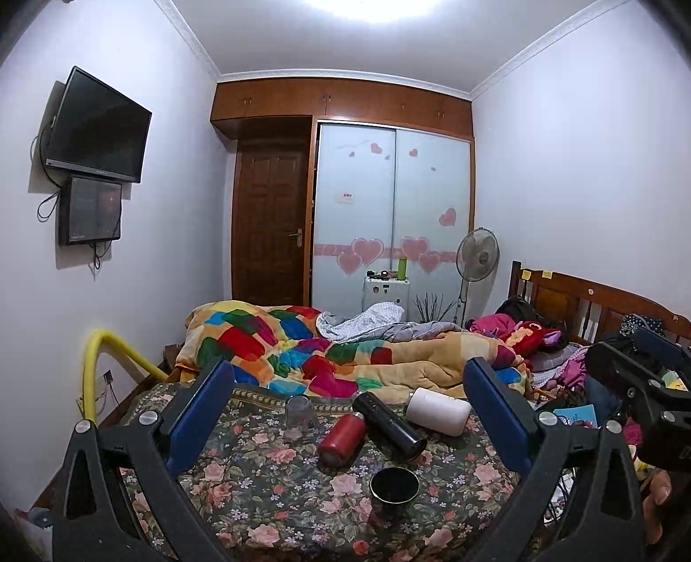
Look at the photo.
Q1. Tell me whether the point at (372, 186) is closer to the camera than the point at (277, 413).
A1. nope

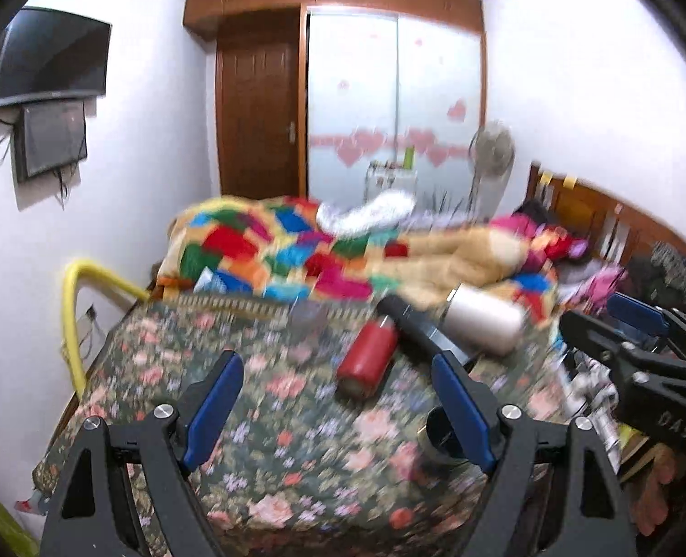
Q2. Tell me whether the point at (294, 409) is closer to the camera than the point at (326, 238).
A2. yep

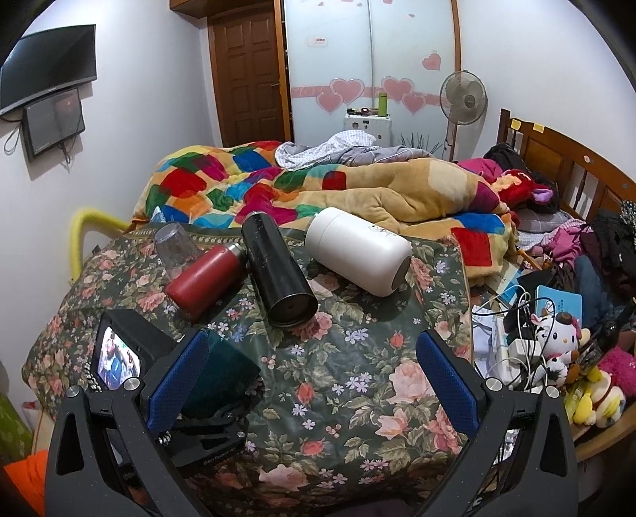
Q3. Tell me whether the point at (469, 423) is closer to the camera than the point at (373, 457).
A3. yep

